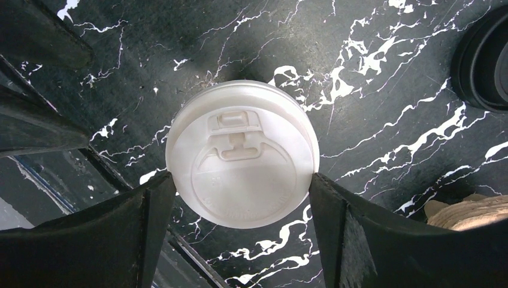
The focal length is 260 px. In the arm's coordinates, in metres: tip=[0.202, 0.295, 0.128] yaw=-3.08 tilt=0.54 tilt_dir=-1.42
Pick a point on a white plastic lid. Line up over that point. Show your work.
White plastic lid: at (242, 149)
Going straight down, the gripper lands at: (240, 177)
Error right in the picture ≈ 0.002 m
Error up in the picture ≈ 0.020 m
Picture right, in the arm's axes = (cos(yaw), sin(yaw)) = (cos(-3.08), sin(-3.08)) = (-0.998, -0.062)
Picture up, in the arm's axes = (-sin(yaw), cos(yaw)) = (0.062, -0.998)
Move = error right * picture right + error up * picture up = 0.002 * (-0.998, -0.062) + 0.020 * (0.062, -0.998) = (-0.001, -0.020) m
Target = tip + move = (0.202, 0.295) + (-0.001, -0.020) = (0.201, 0.275) m
Distance to move = sqrt((-0.001)^2 + (-0.020)^2) = 0.02002 m
Already lined up (within 0.02 m)? 0.02002 >= 0.02, so no
